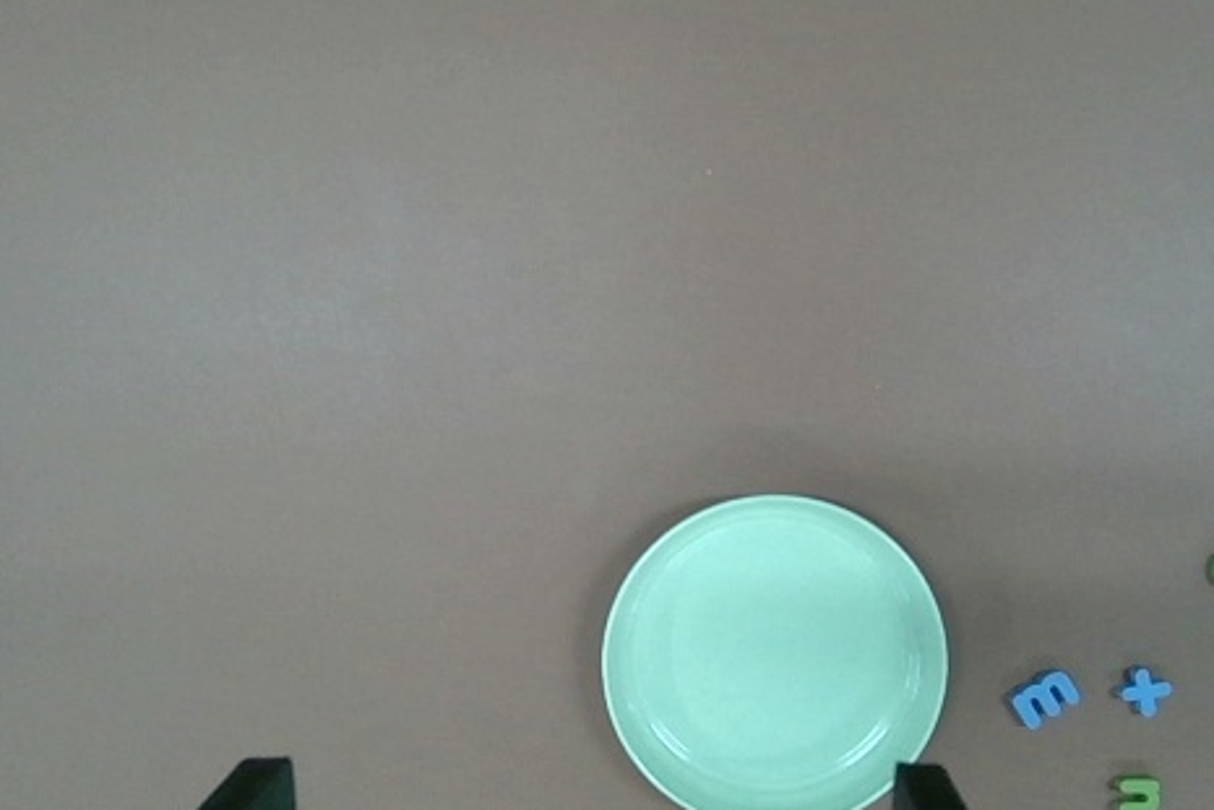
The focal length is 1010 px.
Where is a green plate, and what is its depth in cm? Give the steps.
Location: (772, 647)
Opposite edges: (654, 784), (895, 543)
Apparent size = sqrt((895 - 654)^2 + (784 - 543)^2) = 341 px
Real size ≈ 20.0 cm
Distance from the camera = focal length * real size / apparent size = 1010 * 20.0 / 341 = 59.2 cm
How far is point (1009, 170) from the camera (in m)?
0.592
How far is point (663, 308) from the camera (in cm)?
59.9
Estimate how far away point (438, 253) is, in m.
0.598
